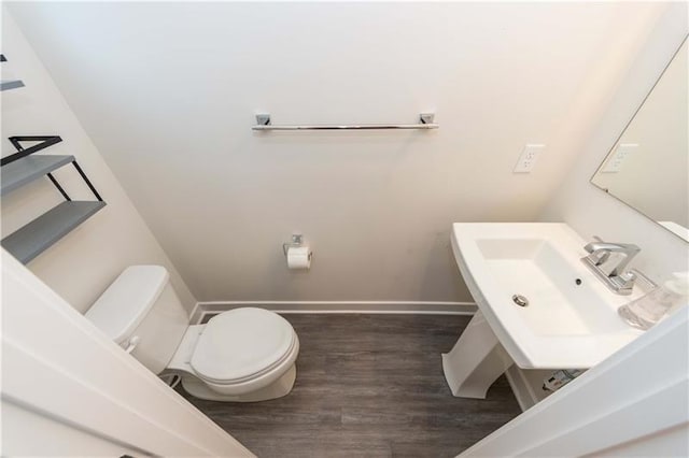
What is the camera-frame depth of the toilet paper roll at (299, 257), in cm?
139.3
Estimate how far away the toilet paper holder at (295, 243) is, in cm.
142.6
